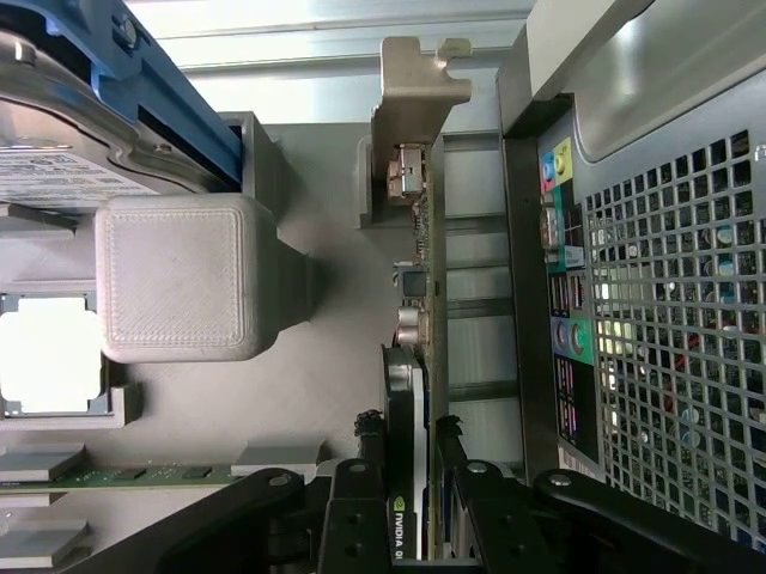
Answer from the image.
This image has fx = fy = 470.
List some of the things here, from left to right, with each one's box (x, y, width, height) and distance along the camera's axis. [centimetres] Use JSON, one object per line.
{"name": "blue metal device", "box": [0, 0, 242, 184], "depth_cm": 9.5}
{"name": "computer processor", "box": [0, 294, 110, 125], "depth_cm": 20.0}

